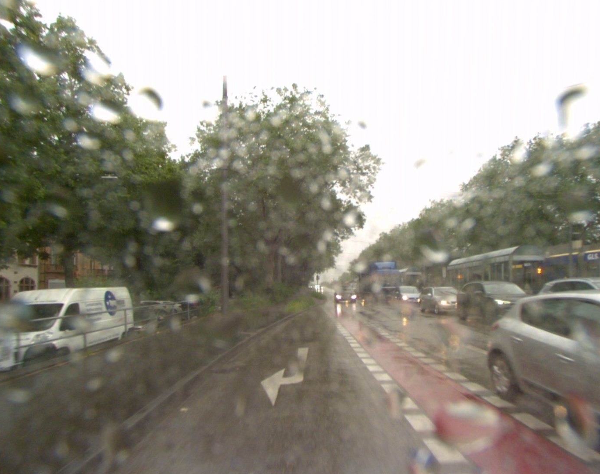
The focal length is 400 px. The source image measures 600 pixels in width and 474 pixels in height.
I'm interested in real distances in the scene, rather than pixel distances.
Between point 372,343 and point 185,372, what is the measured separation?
5.97 metres

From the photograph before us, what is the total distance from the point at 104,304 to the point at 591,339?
1364cm

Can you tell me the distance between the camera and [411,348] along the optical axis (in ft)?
34.1

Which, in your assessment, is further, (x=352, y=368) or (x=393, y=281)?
(x=393, y=281)

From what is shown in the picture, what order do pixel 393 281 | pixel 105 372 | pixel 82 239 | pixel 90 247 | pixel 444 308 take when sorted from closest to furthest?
pixel 105 372
pixel 444 308
pixel 90 247
pixel 82 239
pixel 393 281

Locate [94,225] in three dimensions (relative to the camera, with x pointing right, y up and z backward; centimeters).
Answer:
(-1096, 50, -2150)

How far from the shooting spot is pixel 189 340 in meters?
11.4

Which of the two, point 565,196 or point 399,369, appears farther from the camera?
point 565,196

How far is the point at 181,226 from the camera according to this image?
1295 inches

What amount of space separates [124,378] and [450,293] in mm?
18509

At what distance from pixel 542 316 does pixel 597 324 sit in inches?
34.2

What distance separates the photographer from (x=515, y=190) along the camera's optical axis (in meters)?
48.0

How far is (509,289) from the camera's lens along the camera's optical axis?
1515 centimetres

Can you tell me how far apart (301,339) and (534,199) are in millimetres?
44602

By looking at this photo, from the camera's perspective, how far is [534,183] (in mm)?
44530

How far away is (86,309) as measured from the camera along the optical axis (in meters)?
12.2

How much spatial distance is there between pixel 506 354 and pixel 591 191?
42.7 m

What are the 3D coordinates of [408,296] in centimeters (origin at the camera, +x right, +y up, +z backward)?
(762, -422, -2733)

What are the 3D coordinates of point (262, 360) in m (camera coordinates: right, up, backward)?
(-0.86, -2.86, -8.83)

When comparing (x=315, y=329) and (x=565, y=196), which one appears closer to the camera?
(x=315, y=329)

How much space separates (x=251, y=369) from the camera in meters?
7.88

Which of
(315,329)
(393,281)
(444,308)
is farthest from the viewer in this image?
(393,281)

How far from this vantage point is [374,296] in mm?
35656
